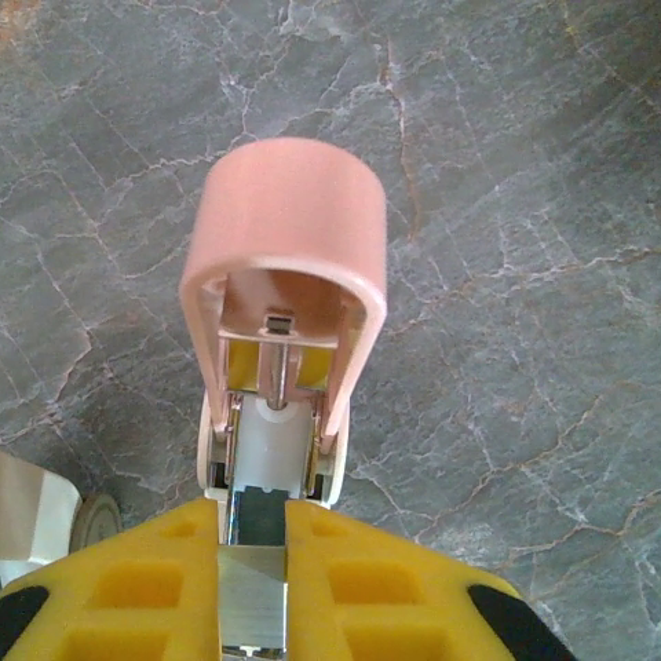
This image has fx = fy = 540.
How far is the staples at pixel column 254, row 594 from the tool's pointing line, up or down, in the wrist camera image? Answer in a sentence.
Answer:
Measured in the wrist cam image, the staples at pixel column 254, row 594's vertical distance from the end effector's aim line is 0.5 in down.
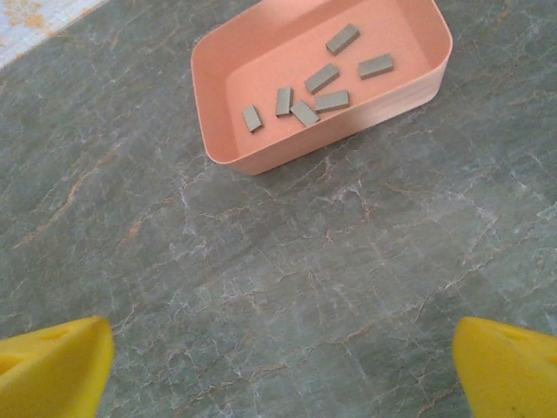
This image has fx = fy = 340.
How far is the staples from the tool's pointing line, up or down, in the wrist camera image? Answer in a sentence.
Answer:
Measured in the wrist cam image, the staples's vertical distance from the end effector's aim line is 1.8 in up.
